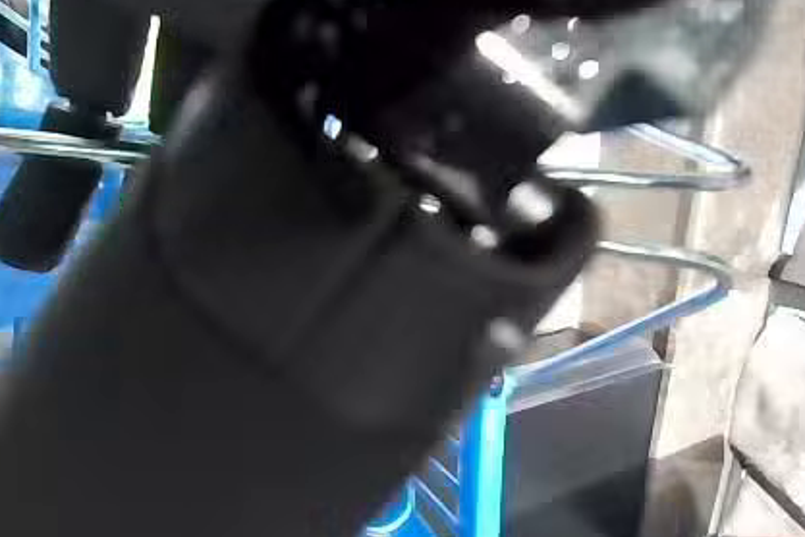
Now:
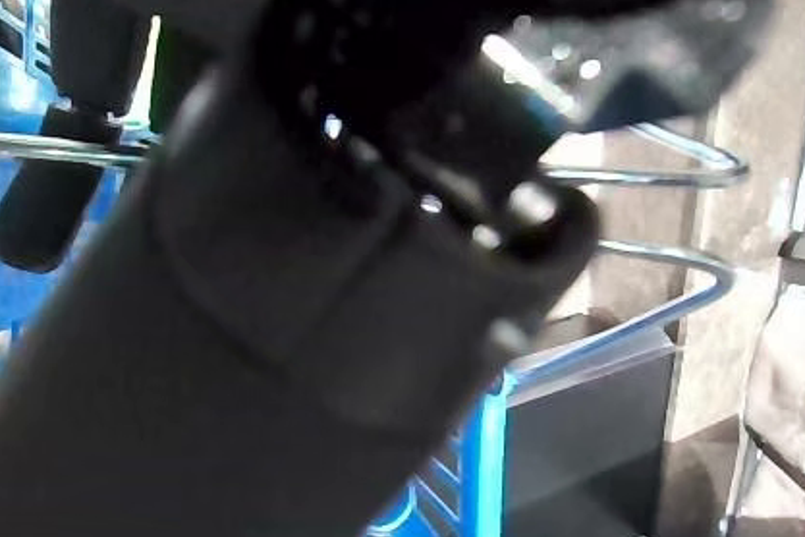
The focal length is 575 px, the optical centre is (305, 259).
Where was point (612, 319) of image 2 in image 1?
[604, 331]
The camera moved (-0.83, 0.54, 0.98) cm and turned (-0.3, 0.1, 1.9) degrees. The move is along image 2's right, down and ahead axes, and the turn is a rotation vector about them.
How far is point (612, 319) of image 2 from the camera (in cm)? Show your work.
Match in image 1: (604, 331)
Lens distortion: small
With the camera's turn undone = (604, 331) rotated by (0.3, -0.1, -1.9) degrees = (605, 318)
Disparity in x = 605 − 612 = -7 px, too small to triangulate
Estimated depth ≈ 78.0 cm
